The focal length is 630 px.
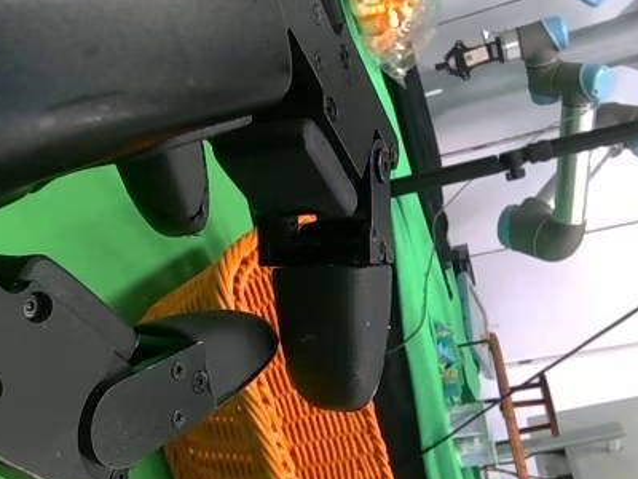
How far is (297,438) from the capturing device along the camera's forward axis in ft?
1.58

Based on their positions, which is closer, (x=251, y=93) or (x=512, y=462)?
(x=251, y=93)

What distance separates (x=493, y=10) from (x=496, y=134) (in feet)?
1.11

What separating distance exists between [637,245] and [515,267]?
357 mm

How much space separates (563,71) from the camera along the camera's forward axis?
1344mm

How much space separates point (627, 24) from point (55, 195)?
60.24 inches

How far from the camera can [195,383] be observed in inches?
4.94

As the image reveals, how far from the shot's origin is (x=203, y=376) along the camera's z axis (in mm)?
128

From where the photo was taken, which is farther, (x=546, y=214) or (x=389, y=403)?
(x=546, y=214)

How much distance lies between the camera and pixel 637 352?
6.242ft

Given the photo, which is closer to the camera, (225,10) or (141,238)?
(225,10)

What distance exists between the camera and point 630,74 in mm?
1581

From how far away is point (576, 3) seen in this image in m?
1.68

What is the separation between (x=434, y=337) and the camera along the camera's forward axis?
1032mm

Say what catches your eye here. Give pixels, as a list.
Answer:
- basket (295, 478)

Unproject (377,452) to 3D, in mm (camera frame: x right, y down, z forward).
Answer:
(47, 171, 496)

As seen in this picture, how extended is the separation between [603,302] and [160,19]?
82.26 inches

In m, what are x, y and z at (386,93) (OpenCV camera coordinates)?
(0.109, -0.236, 1.031)
